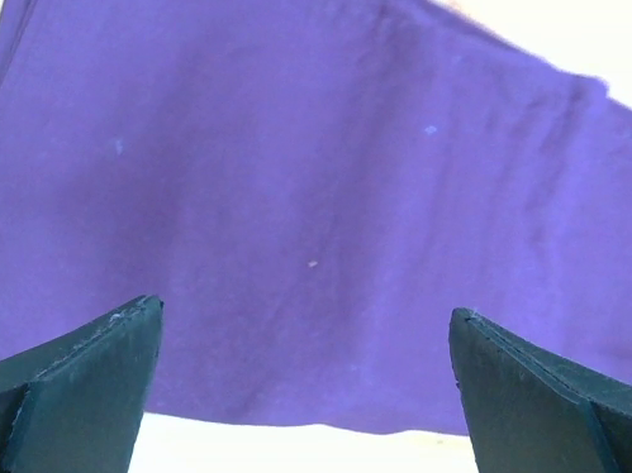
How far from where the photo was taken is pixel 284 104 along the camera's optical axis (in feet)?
1.042

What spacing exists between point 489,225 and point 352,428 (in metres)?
0.164

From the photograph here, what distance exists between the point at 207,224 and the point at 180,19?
124 millimetres

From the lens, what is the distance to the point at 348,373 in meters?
0.291

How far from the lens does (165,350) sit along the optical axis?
11.09 inches

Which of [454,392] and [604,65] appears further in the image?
[604,65]

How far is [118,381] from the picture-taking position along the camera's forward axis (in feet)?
0.378

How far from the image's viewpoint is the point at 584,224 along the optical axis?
44.0cm

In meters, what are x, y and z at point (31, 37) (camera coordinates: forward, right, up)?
(0.261, -0.152, 0.107)

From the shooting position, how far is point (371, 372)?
291 millimetres

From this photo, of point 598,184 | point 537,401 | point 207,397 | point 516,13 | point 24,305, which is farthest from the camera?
point 598,184

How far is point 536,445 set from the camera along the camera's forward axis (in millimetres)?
91

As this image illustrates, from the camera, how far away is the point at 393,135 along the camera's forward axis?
0.312 m

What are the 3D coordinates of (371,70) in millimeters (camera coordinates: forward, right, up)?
(325, 36, 108)

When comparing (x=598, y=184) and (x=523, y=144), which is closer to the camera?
(x=523, y=144)

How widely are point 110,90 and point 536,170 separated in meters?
0.284

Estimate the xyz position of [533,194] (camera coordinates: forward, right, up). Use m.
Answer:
(0.353, 0.154, 0.030)

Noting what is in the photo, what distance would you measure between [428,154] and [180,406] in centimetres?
21.5

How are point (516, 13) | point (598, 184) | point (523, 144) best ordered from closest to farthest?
1. point (523, 144)
2. point (516, 13)
3. point (598, 184)

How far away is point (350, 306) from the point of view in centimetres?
29.5

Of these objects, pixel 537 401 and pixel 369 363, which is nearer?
pixel 537 401

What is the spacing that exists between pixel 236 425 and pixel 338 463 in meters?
0.081

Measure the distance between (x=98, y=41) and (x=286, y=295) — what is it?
0.590ft
